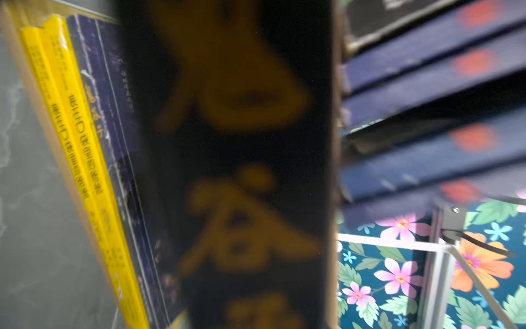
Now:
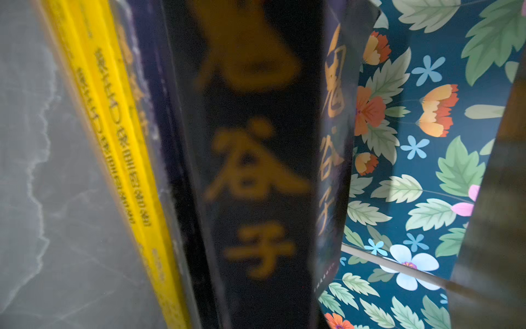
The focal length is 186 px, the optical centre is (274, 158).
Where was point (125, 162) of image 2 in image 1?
[85, 155]
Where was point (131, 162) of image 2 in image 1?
[90, 154]
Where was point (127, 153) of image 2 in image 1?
[87, 149]
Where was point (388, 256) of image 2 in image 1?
hidden
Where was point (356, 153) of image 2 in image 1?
hidden
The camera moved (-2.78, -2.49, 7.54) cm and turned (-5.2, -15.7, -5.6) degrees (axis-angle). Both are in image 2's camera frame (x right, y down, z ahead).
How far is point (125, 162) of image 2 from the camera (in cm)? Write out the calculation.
In image 1: (85, 155)
Lens distortion: small
Corrected for the turn = (85, 155) rotated by (5.2, 15.7, 5.6) degrees = (168, 127)
Shift in x = 168 - 125 = 43 px
Pixels from centre = 168 - 274 = -106 px
Depth = (focal length · move right - pixels from centre · move ahead) / shift = (186 · (-2.78) - (-106) · 7.54) / 43 = (-517.08 - (-799.24)) / 43 = 282.16 / 43 = 6.6 cm
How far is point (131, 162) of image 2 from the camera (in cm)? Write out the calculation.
In image 1: (90, 154)
Lens distortion: small
Corrected for the turn = (90, 154) rotated by (5.2, 15.7, 5.6) degrees = (172, 127)
Shift in x = 172 - 131 = 41 px
Pixels from centre = 172 - 274 = -102 px
Depth = (focal length · move right - pixels from centre · move ahead) / shift = (186 · (-2.78) - (-102) · 7.54) / 41 = (-517.08 - (-769.08)) / 41 = 252 / 41 = 6.1 cm
